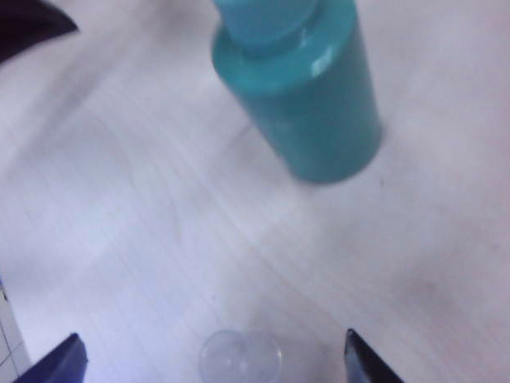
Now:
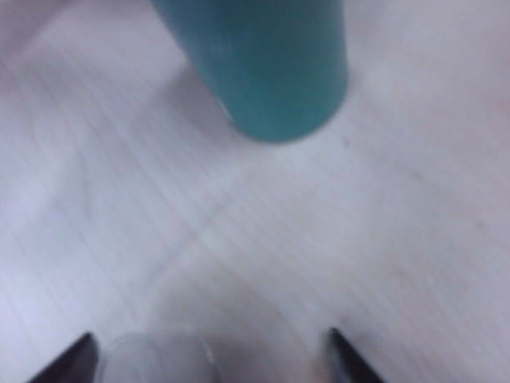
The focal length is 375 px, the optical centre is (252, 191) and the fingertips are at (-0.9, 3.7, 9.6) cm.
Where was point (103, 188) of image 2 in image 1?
[187, 218]
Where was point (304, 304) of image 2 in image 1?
[351, 310]
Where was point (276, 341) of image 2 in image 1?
[330, 340]
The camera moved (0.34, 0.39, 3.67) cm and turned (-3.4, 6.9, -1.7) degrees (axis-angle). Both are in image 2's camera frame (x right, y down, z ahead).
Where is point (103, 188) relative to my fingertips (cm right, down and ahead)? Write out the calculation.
Match in image 1: (187, 218)
Lens distortion: small
With the camera's turn undone = (187, 218) rotated by (3.4, -6.9, 1.7) degrees = (139, 193)
Disparity in x = 139 - 103 = 36 px
Pixels from centre = 139 - 252 = -113 px
Depth = (focal length · move right - pixels from centre · move ahead) / disparity = (375 · 0.34 - (-113) · 3.67) / 36 = (127.5 - (-414.71)) / 36 = 542.21 / 36 = 15.1 cm
Right of the camera = (x - centre x) · depth / focal length = (103 - 252) · 15.1 / 375 = -6.0 cm
Down from the camera = (y - centre y) · depth / focal length = (188 - 191) · 15.1 / 375 = -0.1 cm
Offset = (right, down, depth) - fingertips = (-6.0, -0.1, 15.1) - (-0.9, 3.7, 9.6) = (-5.1, -3.8, 5.5) cm
Between the fingers? no
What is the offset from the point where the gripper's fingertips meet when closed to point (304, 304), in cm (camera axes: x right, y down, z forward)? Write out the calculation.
Match in image 1: (351, 310)
Lens distortion: small
With the camera's turn undone = (351, 310) rotated by (3.4, -6.9, 1.7) degrees = (300, 286)
Disparity in y = 286 - 304 = -18 px
Pixels from centre = 286 - 191 = 95 px
Depth = (focal length · move down - pixels from centre · move ahead) / disparity = (375 · 0.39 - 95 · 3.67) / (-18) = (146.25 - 348.65) / (-18) = -202.4 / (-18) = 11.2 cm
Right of the camera = (x - centre x) · depth / focal length = (304 - 252) · 11.2 / 375 = 1.6 cm
Down from the camera = (y - centre y) · depth / focal length = (304 - 191) · 11.2 / 375 = 3.4 cm
Offset = (right, down, depth) - fingertips = (1.6, 3.4, 11.2) - (-0.9, 3.7, 9.6) = (2.5, -0.3, 1.6) cm
Between the fingers? no
